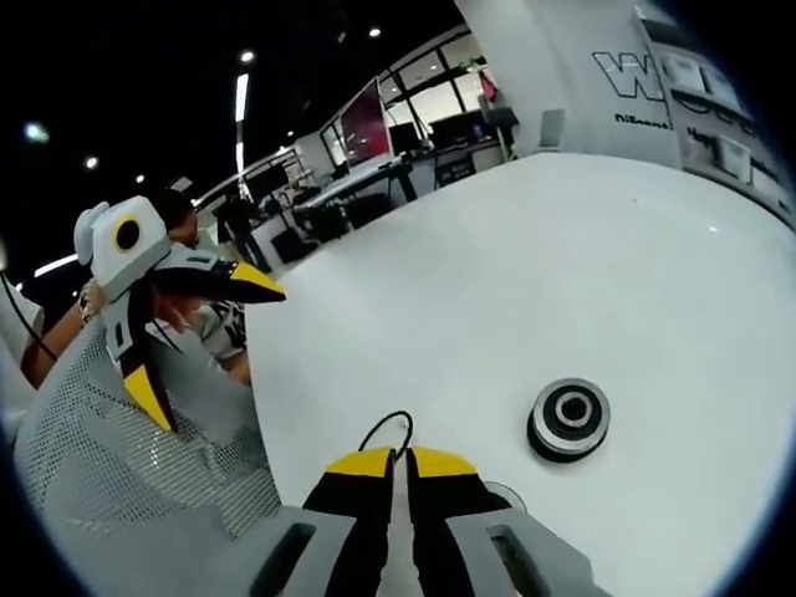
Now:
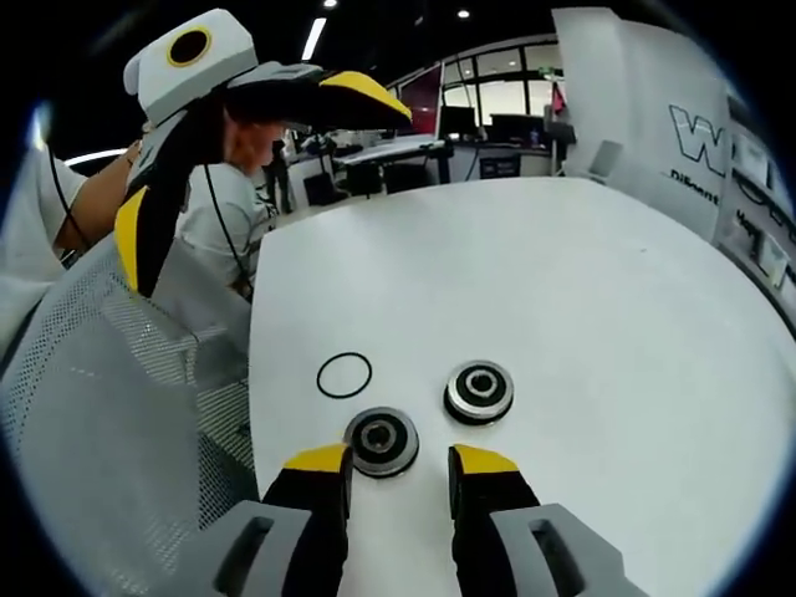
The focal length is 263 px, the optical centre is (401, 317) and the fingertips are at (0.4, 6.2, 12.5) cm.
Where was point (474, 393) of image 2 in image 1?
[568, 424]
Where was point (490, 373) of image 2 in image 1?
[580, 393]
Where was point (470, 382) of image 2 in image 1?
[561, 411]
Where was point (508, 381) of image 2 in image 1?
[600, 397]
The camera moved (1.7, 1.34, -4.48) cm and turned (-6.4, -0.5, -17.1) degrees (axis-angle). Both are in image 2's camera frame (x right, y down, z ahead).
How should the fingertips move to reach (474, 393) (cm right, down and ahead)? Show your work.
Match in image 1: (568, 424)
Lens distortion: too large to triangulate
Depth: about 14.5 cm
Right of the camera: about 4.3 cm
Down from the camera: about 4.4 cm
Offset = (right, down, depth) - fingertips = (4.3, 4.4, 14.5) - (0.4, 6.2, 12.5) = (3.9, -1.8, 2.0) cm
Between the fingers? no
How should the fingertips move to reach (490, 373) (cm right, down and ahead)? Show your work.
Match in image 1: (580, 393)
Lens distortion: too large to triangulate
Depth: about 15.6 cm
Right of the camera: about 5.6 cm
Down from the camera: about 3.5 cm
Offset = (right, down, depth) - fingertips = (5.6, 3.5, 15.6) - (0.4, 6.2, 12.5) = (5.2, -2.7, 3.1) cm
Between the fingers? no
